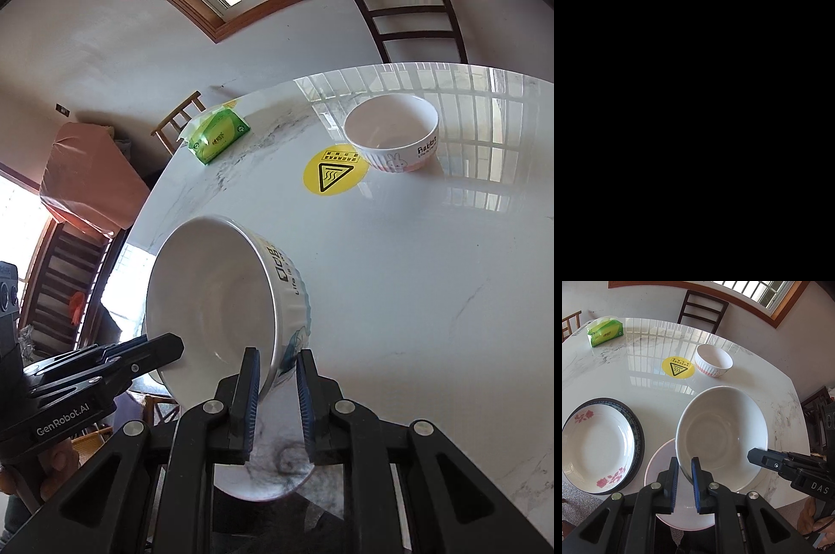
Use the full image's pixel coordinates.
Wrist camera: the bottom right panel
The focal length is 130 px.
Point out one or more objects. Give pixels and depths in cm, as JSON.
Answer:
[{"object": "green tissue pack", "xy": [605, 333], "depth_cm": 28.8}, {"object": "yellow warning sticker", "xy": [678, 370], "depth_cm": 34.9}, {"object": "marble table", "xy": [581, 375], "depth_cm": 24.2}]

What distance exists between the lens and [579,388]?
8.95 inches

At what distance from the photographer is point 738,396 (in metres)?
0.152

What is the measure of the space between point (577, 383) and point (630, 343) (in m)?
0.220

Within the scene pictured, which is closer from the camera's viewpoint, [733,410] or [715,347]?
[733,410]

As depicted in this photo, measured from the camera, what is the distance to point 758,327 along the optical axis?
873 millimetres

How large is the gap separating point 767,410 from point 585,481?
0.541 m

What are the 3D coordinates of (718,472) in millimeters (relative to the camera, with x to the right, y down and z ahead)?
(28, 71, 156)

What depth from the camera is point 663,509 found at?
59 millimetres

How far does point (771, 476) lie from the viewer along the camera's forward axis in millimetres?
309

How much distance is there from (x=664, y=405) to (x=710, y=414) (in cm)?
15.6

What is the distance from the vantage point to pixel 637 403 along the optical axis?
0.880 feet

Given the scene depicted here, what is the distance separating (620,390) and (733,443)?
0.896 feet

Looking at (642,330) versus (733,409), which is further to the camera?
(642,330)

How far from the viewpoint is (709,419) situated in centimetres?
16.6

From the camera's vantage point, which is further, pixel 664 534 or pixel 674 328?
pixel 674 328

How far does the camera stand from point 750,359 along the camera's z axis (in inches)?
21.15

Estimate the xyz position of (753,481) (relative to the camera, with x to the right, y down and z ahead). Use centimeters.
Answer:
(14.8, 16.1, 28.3)
